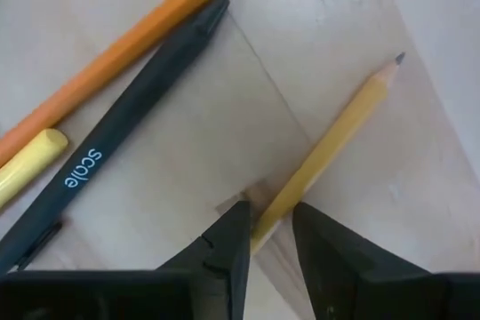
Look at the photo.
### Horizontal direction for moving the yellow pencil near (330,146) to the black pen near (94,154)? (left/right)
left

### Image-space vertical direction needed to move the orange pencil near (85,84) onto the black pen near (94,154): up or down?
down

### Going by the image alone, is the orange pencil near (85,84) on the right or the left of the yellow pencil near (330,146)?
left

